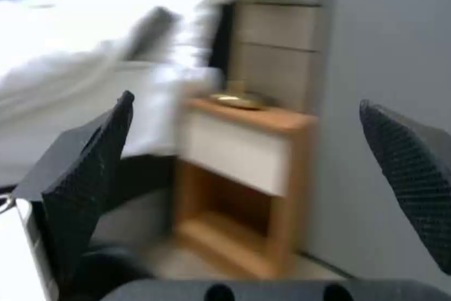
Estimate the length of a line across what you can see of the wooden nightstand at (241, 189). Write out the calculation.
Actual size ≈ 44.6 cm
Opposite edges: (177, 180), (303, 199)
Apparent size = √((303 − 177)² + (199 − 180)²) = 127 px
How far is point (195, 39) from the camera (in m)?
1.020
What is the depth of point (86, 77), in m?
0.610
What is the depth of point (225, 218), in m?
1.043
